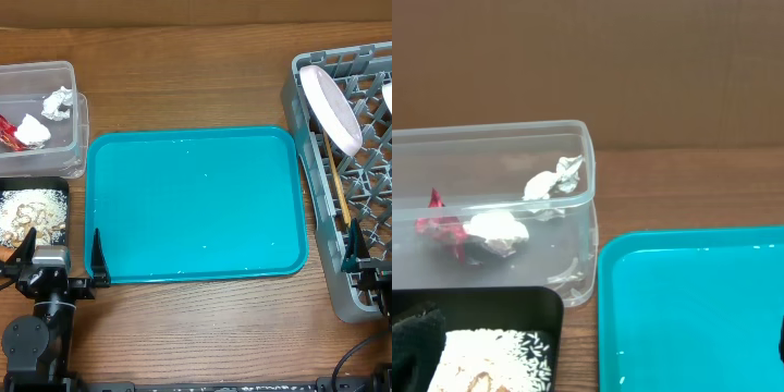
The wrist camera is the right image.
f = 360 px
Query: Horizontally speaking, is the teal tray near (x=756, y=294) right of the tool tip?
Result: yes
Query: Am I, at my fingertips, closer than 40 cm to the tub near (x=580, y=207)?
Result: yes
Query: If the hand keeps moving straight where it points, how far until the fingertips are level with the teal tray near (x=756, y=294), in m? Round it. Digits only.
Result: 0.18
